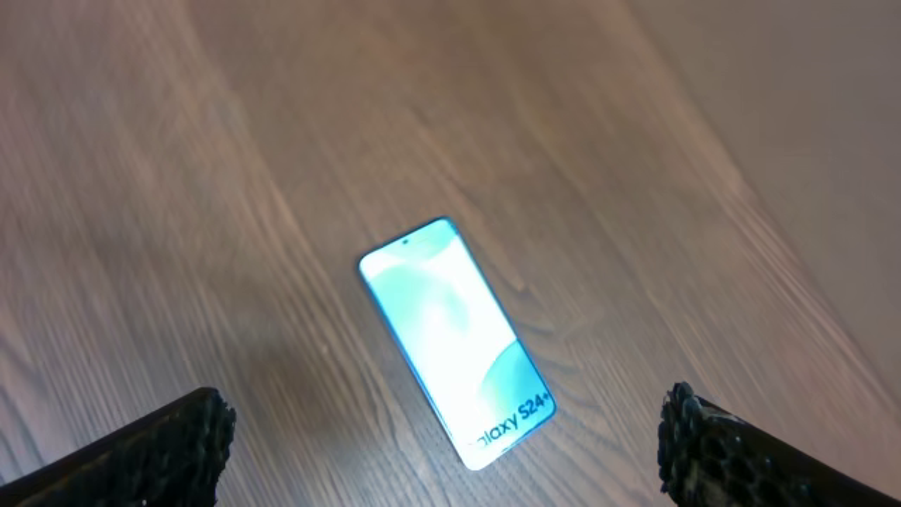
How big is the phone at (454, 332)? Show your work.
Actual size ≈ 15.9 cm
Opposite edges: (400, 236), (516, 443)
Size in pixels = √((516 - 400)² + (443 - 236)²) = 237 px
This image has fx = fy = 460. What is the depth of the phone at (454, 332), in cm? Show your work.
Distance from the camera = focal length × actual size / size in pixels = 460 × 15.9 / 237 = 30.9 cm
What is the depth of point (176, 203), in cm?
29.4
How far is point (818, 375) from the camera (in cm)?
39.4
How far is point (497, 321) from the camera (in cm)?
32.2
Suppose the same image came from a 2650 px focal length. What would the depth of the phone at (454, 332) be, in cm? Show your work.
Distance from the camera = focal length × actual size / size in pixels = 2650 × 15.9 / 237 = 177.8 cm
